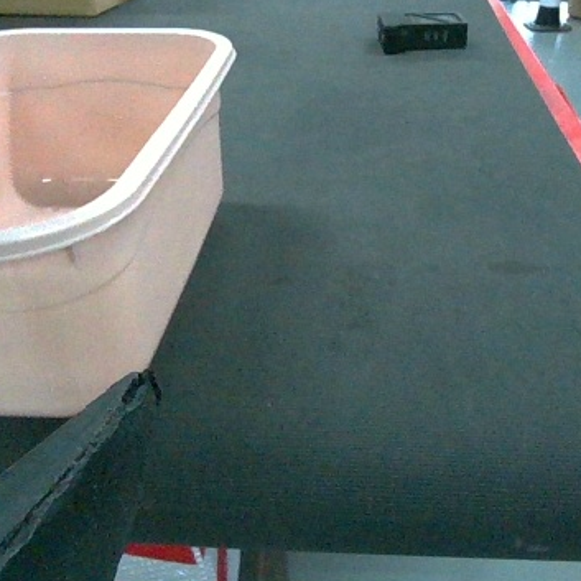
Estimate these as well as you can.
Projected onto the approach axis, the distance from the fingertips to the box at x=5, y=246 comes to 6.2 inches.
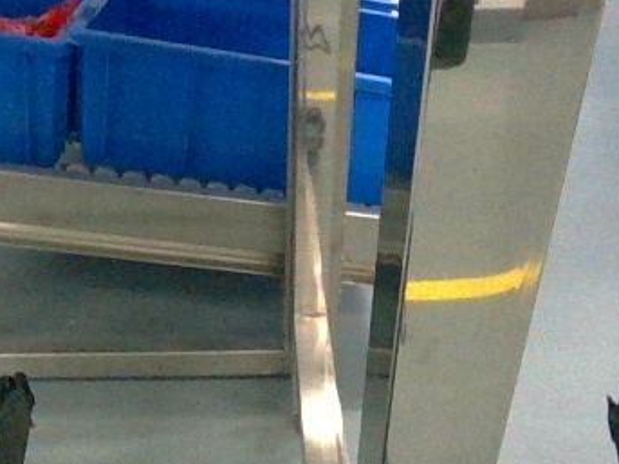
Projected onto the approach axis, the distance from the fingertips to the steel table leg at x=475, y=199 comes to 3.5 inches.
